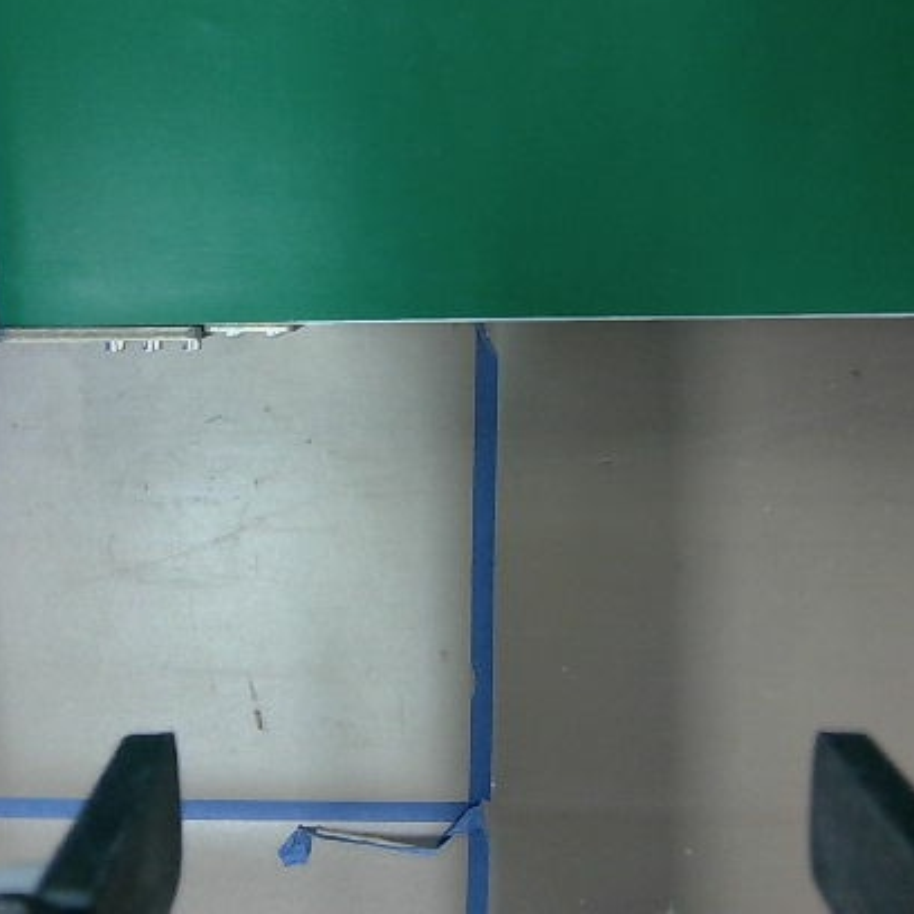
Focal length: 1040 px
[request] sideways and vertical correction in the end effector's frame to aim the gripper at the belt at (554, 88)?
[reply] right: 3.2 centimeters, then up: 13.7 centimeters
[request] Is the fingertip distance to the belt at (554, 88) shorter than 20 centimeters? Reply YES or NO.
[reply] NO
